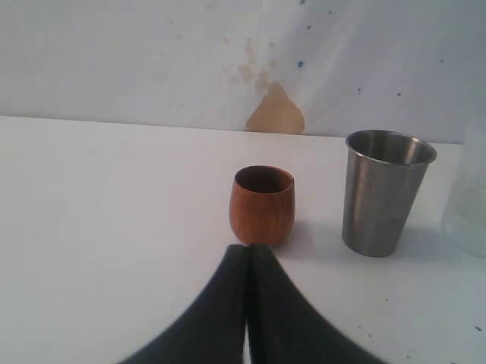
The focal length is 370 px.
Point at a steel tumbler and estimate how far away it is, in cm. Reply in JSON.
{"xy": [385, 193], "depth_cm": 35.4}
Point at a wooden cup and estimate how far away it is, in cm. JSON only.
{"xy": [262, 204], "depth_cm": 37.4}
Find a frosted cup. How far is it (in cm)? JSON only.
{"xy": [469, 196], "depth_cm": 40.1}
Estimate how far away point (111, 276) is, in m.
0.367
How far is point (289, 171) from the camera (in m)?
0.582
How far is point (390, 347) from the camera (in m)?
0.303
